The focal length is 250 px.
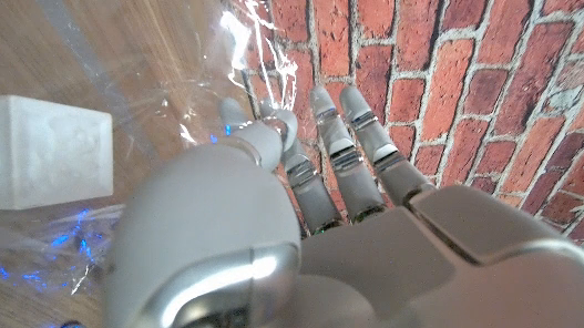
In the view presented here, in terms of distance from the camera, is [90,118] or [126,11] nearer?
[90,118]

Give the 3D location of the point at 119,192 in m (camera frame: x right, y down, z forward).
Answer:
(-0.163, 0.025, 0.243)

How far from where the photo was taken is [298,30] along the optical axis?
0.432 m

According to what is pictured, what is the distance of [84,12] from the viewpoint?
21.7 centimetres

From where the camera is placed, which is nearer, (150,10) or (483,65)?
(150,10)

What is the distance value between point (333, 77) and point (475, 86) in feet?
0.854

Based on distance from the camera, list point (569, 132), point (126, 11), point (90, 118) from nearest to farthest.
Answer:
point (90, 118) → point (126, 11) → point (569, 132)

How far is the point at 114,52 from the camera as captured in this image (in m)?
0.241

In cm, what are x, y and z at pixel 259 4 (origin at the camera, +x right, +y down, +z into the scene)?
(-5.2, -24.3, 42.1)

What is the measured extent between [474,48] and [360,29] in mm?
193

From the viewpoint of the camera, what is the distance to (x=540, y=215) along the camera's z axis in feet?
1.978

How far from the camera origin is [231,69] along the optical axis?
0.453 metres

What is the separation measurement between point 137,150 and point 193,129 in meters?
0.093

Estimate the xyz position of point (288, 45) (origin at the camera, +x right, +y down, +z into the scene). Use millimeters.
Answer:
(-5, -195, 451)

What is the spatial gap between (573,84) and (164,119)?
25.96 inches

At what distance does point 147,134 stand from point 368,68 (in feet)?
1.198

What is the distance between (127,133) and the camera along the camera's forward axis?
0.253m

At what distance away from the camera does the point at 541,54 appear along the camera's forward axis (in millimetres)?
390

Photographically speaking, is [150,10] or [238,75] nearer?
[150,10]

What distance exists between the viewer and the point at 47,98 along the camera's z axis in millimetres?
190

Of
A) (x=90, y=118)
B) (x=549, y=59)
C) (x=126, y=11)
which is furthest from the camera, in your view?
(x=549, y=59)

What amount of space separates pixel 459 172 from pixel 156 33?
0.617m

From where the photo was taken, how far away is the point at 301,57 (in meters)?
0.457
